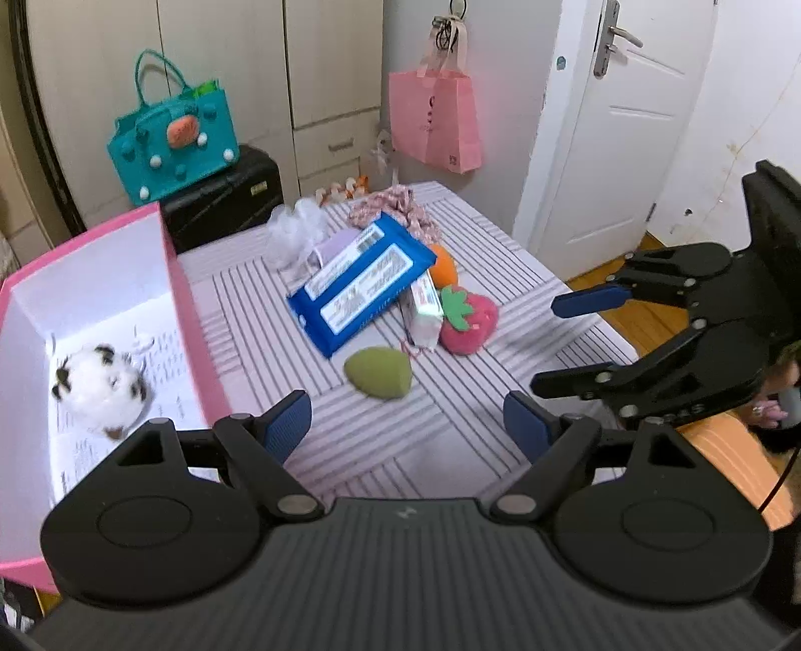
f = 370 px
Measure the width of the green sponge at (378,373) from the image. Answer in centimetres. ~5.4cm.
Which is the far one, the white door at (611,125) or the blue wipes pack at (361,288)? The white door.
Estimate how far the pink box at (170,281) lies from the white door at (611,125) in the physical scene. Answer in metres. ~1.106m.
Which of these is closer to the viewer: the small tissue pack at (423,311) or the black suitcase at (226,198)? The small tissue pack.
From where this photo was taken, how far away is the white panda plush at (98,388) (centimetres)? ~20.3cm.
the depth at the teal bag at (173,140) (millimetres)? ~632mm.
